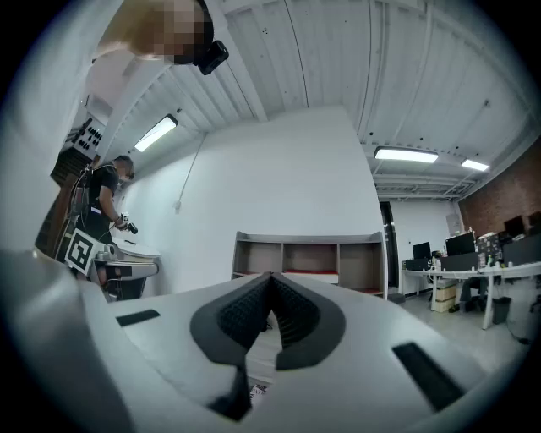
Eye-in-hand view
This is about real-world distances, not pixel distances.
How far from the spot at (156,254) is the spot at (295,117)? roughly 214.2 cm
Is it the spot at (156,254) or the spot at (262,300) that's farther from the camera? the spot at (156,254)
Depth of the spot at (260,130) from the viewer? roughly 125.6 cm
